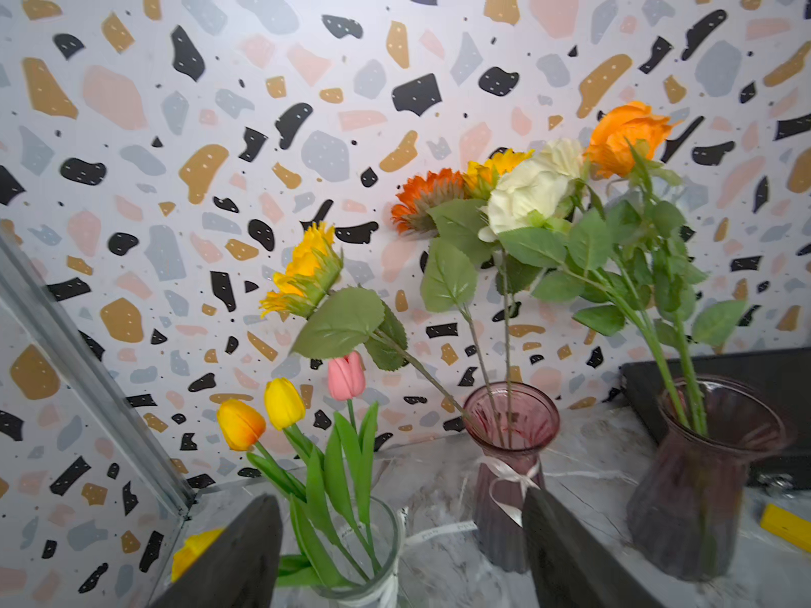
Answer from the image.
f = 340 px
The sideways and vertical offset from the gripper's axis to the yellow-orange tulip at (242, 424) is 139mm left and 125mm down.
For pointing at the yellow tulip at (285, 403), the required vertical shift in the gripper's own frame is down.
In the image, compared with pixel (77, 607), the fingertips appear higher.
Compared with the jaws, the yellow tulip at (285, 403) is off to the left.
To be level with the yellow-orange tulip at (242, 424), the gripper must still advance 163mm.
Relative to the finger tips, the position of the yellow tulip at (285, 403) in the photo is higher.
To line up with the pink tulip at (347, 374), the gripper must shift left.
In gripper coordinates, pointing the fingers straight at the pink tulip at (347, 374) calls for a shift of 50mm left and 95mm down.
